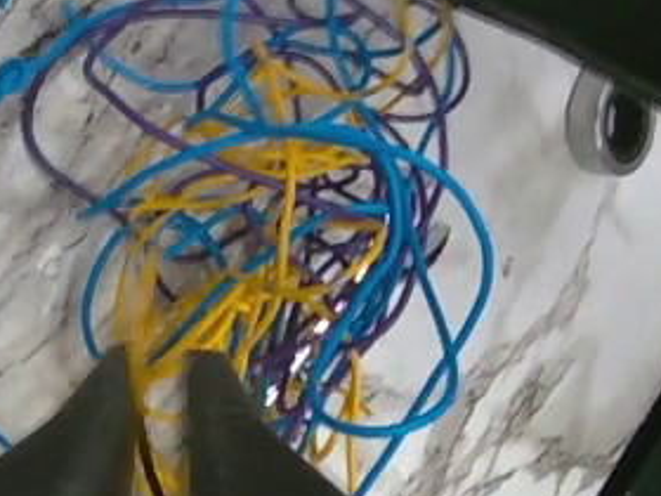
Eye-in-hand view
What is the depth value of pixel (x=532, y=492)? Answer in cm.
32.0 centimetres

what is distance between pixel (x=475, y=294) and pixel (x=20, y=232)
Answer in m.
0.150 metres

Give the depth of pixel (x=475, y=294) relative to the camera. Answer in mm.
288 millimetres

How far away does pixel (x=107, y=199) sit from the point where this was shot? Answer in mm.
196 millimetres

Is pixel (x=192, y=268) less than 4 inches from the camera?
nope

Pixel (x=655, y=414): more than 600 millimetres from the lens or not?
nope

